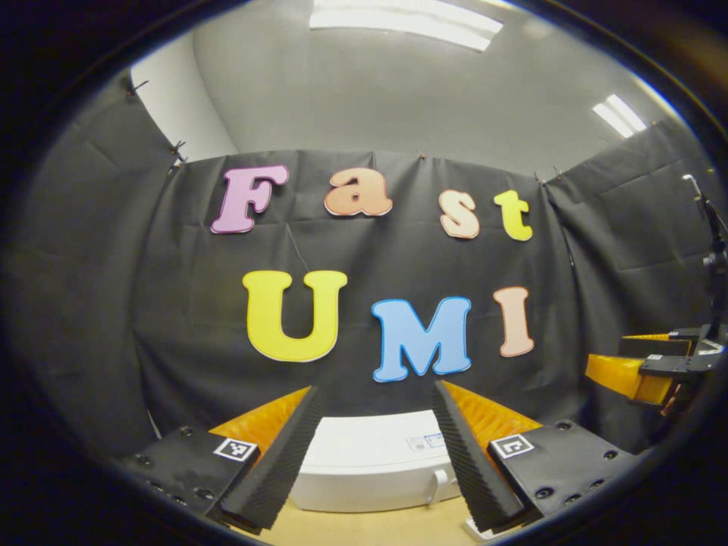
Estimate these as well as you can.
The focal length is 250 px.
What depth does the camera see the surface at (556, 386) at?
Approximately 27.3 in.
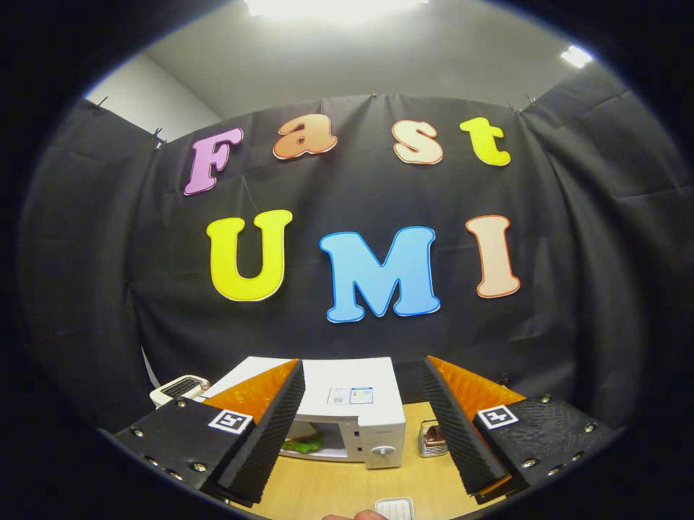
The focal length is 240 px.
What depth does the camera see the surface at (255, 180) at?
Approximately 26.3 in.
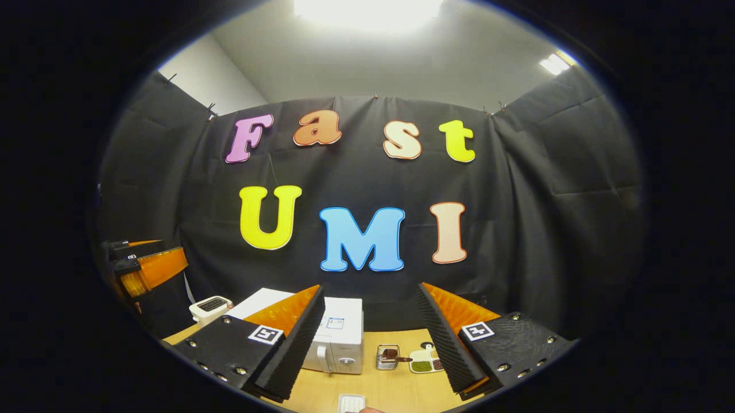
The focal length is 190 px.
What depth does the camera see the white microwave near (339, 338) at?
Approximately 13.7 in.
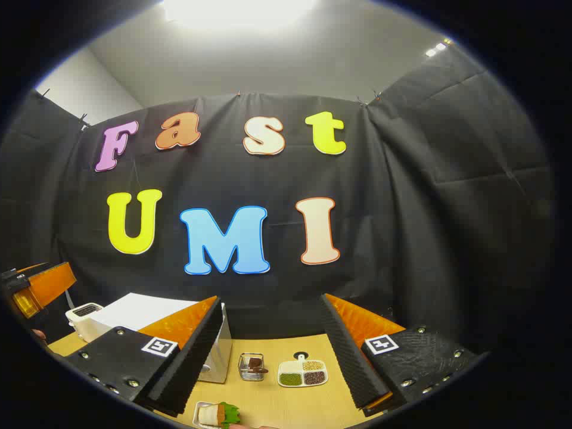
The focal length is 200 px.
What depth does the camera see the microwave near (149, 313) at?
Approximately 15.6 in.
